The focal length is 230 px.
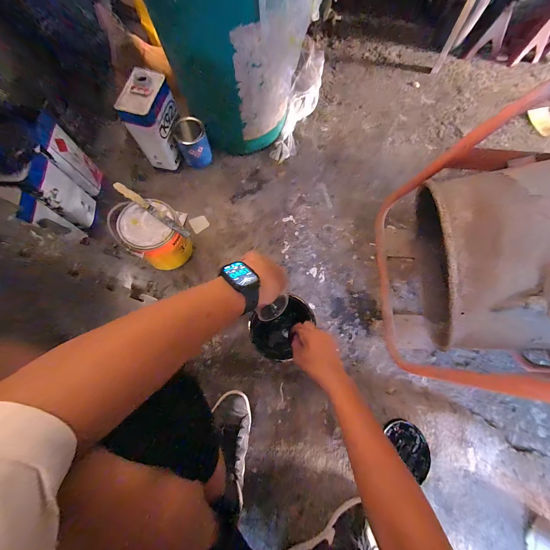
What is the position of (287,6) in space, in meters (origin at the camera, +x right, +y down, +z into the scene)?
(0.027, -0.558, 0.485)

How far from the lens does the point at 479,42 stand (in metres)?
1.074

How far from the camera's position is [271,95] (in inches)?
28.30

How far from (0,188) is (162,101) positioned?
1.549 ft

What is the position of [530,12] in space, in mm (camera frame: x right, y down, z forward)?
(1155, -1185, 1052)

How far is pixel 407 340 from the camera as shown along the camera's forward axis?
30.78 inches

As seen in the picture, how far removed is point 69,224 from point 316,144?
2.932 feet

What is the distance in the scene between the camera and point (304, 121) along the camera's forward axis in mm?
954

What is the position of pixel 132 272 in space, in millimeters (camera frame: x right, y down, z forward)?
(-378, -6, 618)

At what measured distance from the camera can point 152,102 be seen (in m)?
0.694

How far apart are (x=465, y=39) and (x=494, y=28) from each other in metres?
0.109

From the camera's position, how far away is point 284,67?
2.069 ft

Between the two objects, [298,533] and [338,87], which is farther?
[338,87]

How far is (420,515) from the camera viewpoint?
11.32 inches

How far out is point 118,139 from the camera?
0.820 m

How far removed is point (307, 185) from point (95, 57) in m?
0.883

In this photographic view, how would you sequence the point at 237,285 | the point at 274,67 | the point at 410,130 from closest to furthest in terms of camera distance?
the point at 237,285 → the point at 274,67 → the point at 410,130

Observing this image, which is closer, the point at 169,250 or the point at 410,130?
the point at 169,250

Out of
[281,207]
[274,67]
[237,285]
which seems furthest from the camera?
[281,207]

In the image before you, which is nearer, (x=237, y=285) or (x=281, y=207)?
(x=237, y=285)

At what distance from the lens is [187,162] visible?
857 mm

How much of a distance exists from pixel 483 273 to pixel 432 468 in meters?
0.558

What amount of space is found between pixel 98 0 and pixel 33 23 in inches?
8.66
